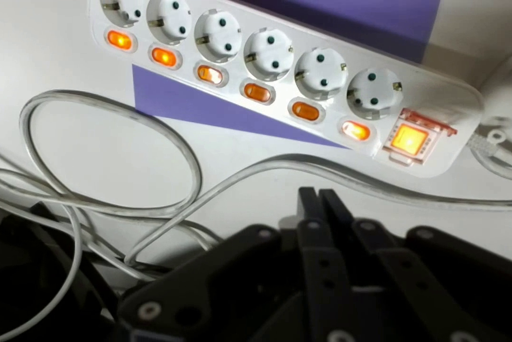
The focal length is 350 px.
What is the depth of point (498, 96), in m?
0.27
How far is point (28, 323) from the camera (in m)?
0.42
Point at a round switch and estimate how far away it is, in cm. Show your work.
Position in the image: (355, 130)
Edges: (343, 124), (369, 137)
Span in pixels = sqrt((369 - 343)^2 + (137 - 124)^2) = 29 px
Real span ≈ 2.3 cm
Depth = focal length * real span / span in pixels = 350 * 2.3 / 29 = 27.8 cm
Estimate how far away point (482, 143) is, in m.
0.27
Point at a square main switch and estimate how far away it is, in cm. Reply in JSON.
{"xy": [409, 139], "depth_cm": 26.4}
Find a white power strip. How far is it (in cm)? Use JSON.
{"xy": [461, 104], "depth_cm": 24.3}
